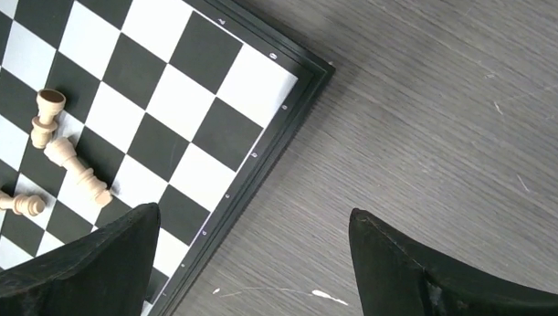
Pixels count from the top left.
- Of point column 482, row 102 and point column 2, row 148, which is a longer way from the camera?
- Point column 2, row 148
- Of point column 469, row 257 and point column 141, row 273, which is a longer way from the camera?
- Point column 469, row 257
- the depth at point column 110, row 70?
- 24.8 cm
